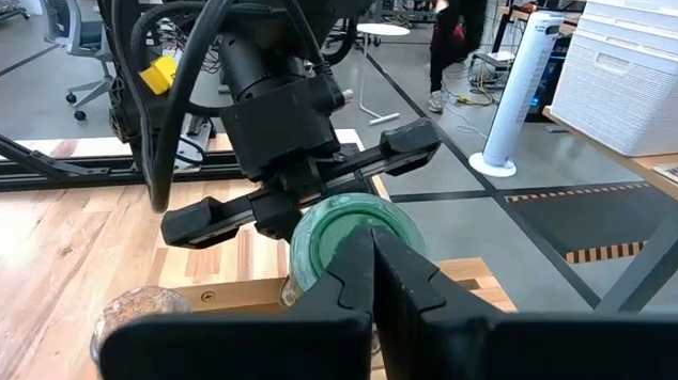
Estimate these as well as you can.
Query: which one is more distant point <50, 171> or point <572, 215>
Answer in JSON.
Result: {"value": "point <572, 215>"}
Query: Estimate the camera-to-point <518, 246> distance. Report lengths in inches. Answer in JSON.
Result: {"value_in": 56.7}
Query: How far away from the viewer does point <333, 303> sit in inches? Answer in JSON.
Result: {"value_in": 2.4}
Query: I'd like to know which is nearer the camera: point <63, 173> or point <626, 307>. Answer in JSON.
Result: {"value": "point <63, 173>"}
